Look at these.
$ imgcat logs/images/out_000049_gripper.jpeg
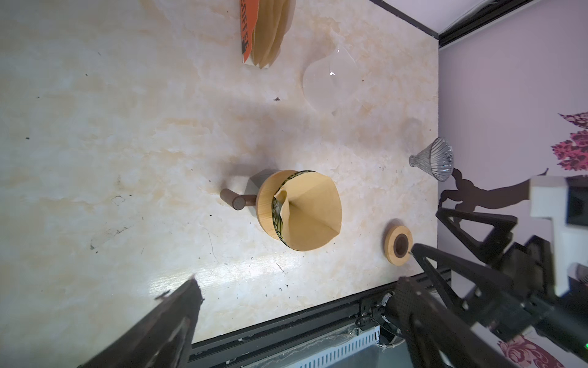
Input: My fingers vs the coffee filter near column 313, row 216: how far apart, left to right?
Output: Right: 2.6cm
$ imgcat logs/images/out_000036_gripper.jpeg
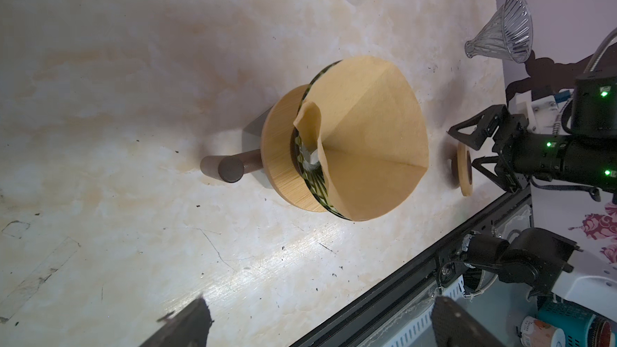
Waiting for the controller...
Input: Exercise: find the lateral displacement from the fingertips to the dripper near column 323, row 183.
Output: Right: 0.3cm
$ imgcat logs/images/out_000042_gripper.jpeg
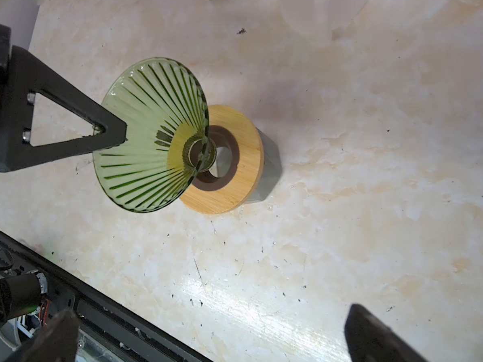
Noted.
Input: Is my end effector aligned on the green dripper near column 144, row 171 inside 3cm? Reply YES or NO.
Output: NO
